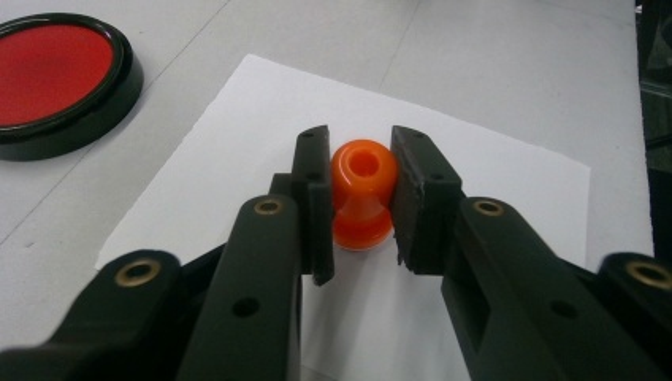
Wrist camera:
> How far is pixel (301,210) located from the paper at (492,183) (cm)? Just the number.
8.1
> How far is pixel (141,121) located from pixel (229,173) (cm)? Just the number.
4.5
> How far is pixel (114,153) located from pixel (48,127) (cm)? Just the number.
2.1
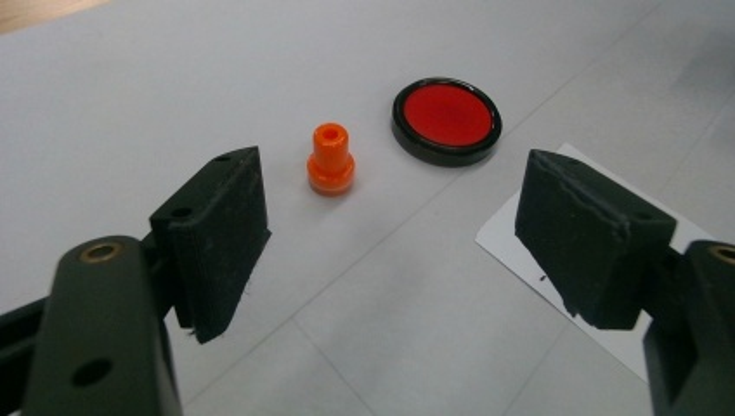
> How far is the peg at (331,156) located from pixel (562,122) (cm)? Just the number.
16.9
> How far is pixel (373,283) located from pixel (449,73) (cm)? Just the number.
17.5
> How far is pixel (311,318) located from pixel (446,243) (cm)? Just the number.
7.9
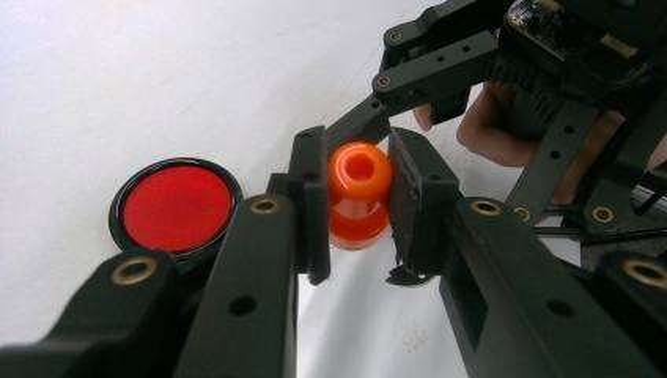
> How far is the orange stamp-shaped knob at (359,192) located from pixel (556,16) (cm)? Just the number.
10.2
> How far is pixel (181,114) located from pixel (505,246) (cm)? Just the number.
23.4
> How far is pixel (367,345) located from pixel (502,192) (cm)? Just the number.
15.0
